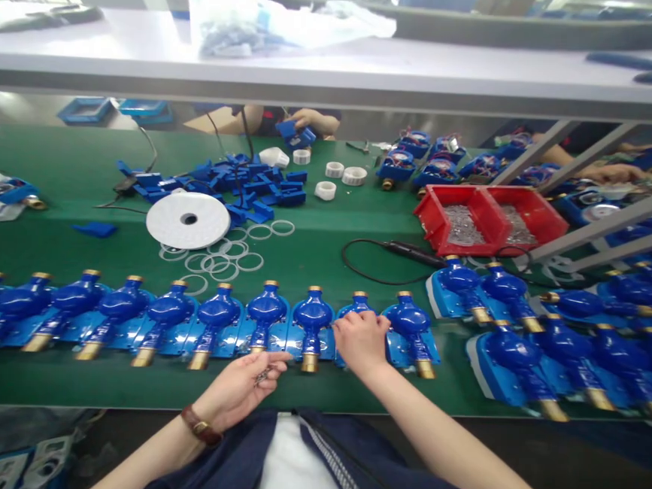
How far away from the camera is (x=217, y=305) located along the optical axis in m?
0.416

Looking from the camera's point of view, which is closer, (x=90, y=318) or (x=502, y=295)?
(x=90, y=318)

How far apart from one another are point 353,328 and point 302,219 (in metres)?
0.480

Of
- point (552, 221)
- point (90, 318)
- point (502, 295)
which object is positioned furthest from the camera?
point (552, 221)

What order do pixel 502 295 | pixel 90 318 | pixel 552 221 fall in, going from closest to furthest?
pixel 90 318 → pixel 502 295 → pixel 552 221

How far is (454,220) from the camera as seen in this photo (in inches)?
28.96

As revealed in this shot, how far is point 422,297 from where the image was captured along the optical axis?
0.596 metres

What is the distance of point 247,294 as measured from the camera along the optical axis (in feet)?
1.752

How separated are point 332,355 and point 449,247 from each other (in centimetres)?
46.3

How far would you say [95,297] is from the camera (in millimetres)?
423

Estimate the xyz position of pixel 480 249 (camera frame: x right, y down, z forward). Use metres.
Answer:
(0.399, 0.021, 0.659)

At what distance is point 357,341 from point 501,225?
21.97 inches

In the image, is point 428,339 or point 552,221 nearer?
point 428,339

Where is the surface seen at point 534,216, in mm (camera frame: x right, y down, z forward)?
(586, -102, 740)

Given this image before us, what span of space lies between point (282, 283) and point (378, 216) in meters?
0.425

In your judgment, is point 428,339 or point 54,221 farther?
point 54,221

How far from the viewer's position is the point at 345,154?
106.4 cm

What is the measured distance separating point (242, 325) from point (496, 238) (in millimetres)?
684

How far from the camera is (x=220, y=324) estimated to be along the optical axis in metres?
0.422

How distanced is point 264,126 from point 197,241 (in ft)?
2.633

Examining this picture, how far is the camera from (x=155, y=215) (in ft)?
1.929

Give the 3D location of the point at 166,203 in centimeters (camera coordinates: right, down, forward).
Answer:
(-41.4, -14.0, 60.0)

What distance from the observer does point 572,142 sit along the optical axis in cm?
109.3
